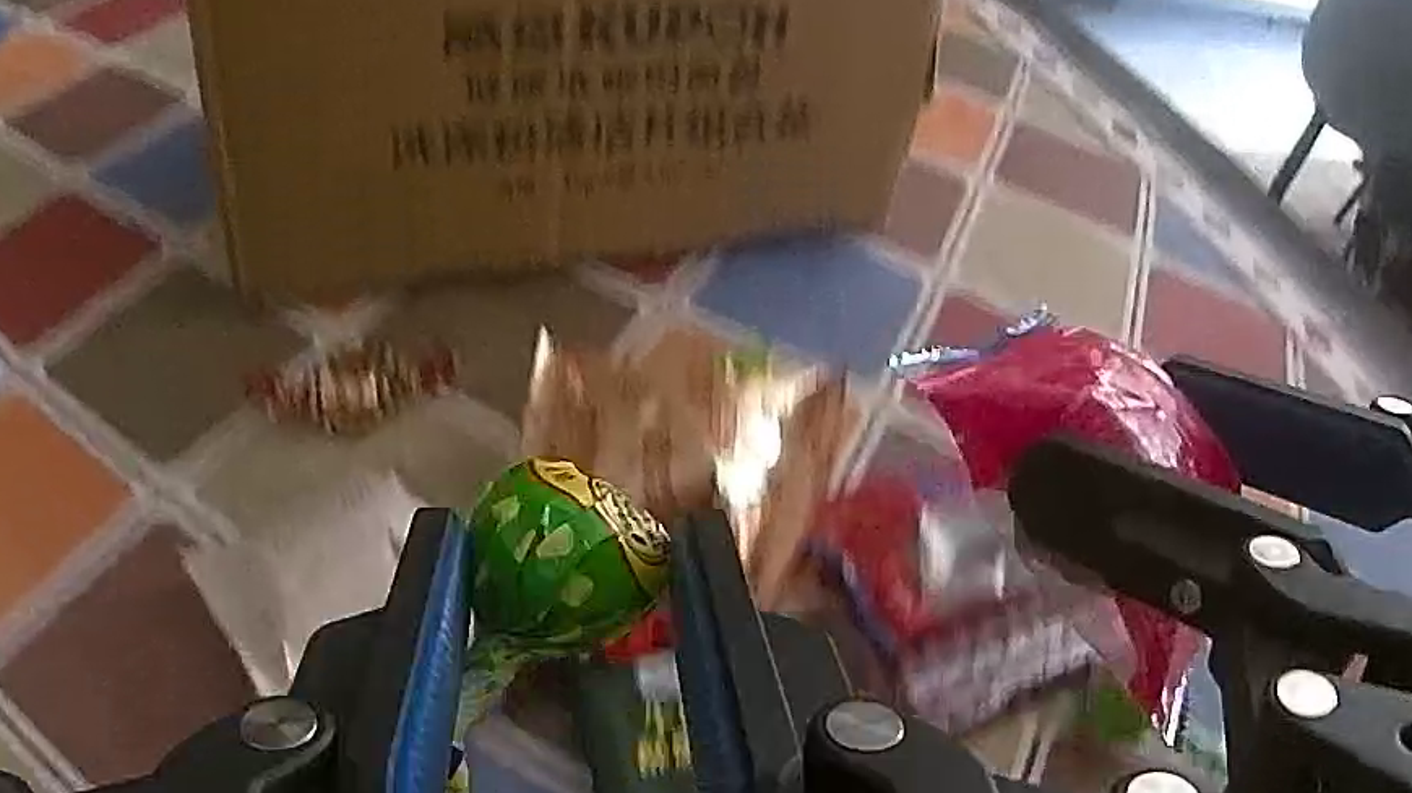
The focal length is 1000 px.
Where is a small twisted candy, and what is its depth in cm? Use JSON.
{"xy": [351, 385], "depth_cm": 27.1}
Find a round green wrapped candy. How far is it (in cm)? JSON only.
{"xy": [565, 557], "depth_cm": 11.5}
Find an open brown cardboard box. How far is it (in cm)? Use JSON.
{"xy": [562, 12], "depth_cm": 26.6}
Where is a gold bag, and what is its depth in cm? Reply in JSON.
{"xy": [675, 415], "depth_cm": 23.4}
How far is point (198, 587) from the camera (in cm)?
23.2
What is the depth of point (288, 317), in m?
0.310
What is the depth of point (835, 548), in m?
0.238
